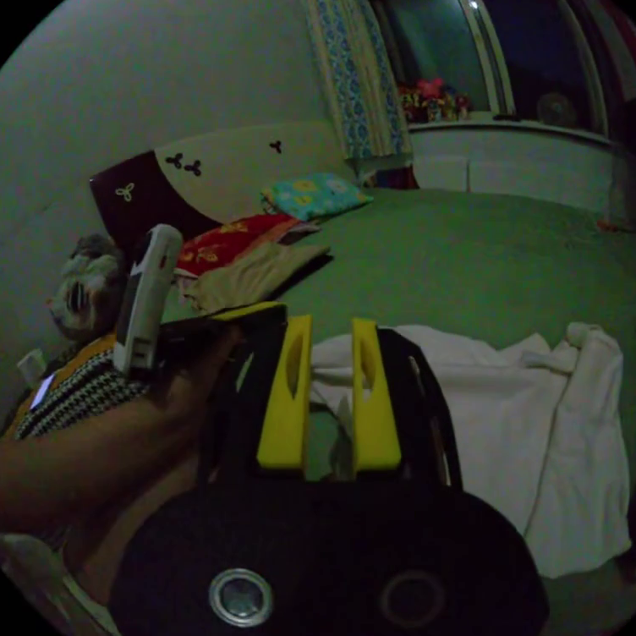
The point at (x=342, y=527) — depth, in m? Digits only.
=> 0.039
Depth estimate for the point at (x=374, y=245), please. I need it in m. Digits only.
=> 0.710
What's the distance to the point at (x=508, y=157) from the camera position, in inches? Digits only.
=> 37.3
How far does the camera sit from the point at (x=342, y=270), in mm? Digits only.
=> 613
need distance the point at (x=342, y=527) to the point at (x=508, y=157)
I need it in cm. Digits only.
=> 176.7
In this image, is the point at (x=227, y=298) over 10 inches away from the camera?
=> Yes
